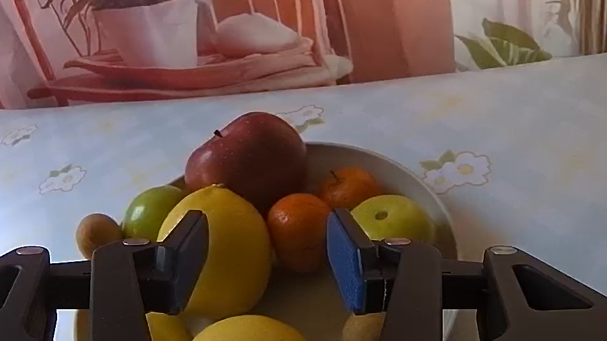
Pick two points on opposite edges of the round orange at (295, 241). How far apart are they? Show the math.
Real span ≈ 3.8 cm
Edge pixels: (292, 271), (300, 193)
Span in the image = √((300 - 292)² + (271 - 193)²) = 78 px
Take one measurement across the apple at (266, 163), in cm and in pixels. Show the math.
Real span ≈ 5.7 cm
Edge pixels: (203, 144), (305, 175)
Span in the image = √((305 - 203)² + (175 - 144)²) = 107 px
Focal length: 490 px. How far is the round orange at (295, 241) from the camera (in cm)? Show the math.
Depth = focal length × real span / span in the image = 490 × 3.8 / 78 = 23.9 cm
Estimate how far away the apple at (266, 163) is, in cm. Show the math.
Depth = focal length × real span / span in the image = 490 × 5.7 / 107 = 26.1 cm
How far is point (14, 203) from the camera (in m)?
0.366
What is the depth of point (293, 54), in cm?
50.8
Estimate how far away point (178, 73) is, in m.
0.554
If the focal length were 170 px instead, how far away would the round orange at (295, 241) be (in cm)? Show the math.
Depth = focal length × real span / span in the image = 170 × 3.8 / 78 = 8.3 cm
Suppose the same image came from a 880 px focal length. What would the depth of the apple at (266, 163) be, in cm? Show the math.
Depth = focal length × real span / span in the image = 880 × 5.7 / 107 = 46.9 cm
